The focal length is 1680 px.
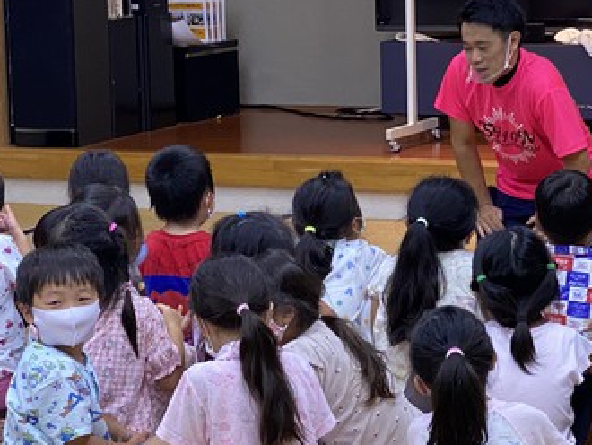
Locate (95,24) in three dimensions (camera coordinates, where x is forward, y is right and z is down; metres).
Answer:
(6.84, -0.81, -0.80)

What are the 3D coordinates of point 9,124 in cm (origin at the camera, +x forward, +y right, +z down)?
(687, -115, -40)

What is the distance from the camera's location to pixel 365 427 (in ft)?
10.4

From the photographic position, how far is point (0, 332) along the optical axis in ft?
12.3

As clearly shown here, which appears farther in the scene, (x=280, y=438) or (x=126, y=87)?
(x=126, y=87)

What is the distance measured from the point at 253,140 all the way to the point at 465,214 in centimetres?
349

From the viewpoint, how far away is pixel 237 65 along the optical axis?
806 cm

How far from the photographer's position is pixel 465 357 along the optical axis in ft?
8.92

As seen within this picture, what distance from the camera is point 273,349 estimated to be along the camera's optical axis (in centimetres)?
286

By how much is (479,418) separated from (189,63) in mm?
5050

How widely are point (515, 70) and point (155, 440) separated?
163 cm

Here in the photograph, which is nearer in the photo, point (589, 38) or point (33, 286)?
point (33, 286)

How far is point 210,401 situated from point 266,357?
0.14m

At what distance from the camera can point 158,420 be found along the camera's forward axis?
3466 mm

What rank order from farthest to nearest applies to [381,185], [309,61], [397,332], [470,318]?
[309,61] > [381,185] > [397,332] > [470,318]

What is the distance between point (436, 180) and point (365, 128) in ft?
12.4

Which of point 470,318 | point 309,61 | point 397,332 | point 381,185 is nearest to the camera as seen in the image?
point 470,318

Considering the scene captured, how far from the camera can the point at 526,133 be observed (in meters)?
4.38

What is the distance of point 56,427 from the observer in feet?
9.98

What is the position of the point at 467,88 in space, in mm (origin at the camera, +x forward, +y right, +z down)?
(4516, 462, -361)

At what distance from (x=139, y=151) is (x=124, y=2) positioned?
853mm

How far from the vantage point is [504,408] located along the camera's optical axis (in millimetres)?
2891
